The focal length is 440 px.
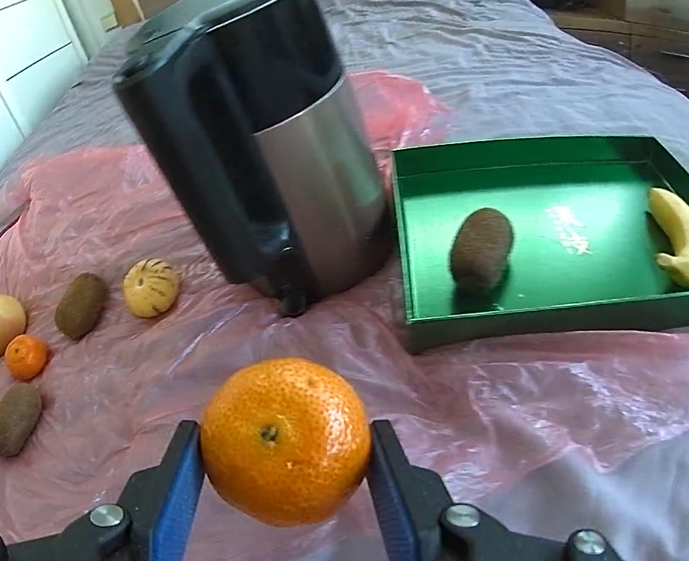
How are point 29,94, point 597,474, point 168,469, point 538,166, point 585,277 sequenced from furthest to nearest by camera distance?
point 29,94
point 538,166
point 585,277
point 597,474
point 168,469

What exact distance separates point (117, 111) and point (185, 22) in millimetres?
828

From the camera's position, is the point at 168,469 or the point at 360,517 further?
the point at 360,517

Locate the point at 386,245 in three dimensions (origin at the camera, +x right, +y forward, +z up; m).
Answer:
(0.035, 0.364, 0.028)

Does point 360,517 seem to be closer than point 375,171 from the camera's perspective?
Yes

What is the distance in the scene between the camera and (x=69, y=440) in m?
0.280

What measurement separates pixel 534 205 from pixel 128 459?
381 mm

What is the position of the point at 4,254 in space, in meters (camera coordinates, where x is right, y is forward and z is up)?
(-0.468, 0.485, 0.047)

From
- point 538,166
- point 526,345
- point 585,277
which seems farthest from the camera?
point 538,166

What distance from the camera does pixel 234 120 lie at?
0.234 metres

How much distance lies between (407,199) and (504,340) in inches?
7.40

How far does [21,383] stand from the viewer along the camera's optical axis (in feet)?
1.126

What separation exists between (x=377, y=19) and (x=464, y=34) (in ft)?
0.923

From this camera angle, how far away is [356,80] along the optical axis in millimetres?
494

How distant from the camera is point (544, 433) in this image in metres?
0.210

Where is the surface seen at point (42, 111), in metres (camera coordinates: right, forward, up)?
(-1.157, 1.366, 0.706)

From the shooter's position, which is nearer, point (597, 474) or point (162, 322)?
point (597, 474)

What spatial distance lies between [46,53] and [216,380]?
1.892m

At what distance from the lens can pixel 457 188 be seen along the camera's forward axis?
0.402m

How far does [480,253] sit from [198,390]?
217mm

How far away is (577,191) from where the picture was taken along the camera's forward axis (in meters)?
0.371

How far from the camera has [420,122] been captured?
45.4 cm

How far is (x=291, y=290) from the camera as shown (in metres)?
0.339
